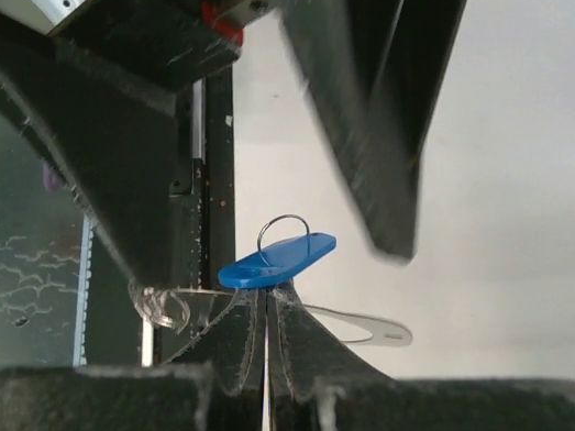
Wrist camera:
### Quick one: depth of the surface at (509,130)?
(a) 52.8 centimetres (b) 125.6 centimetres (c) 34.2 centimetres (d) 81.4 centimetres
(a)

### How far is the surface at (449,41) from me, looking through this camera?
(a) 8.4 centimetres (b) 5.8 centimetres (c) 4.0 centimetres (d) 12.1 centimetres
(d)

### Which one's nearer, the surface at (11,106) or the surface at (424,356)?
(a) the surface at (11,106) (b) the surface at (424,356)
(a)

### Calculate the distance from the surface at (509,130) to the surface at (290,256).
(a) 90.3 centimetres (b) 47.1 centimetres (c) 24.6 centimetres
(b)

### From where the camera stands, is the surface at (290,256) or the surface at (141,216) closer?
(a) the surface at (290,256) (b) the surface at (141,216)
(a)

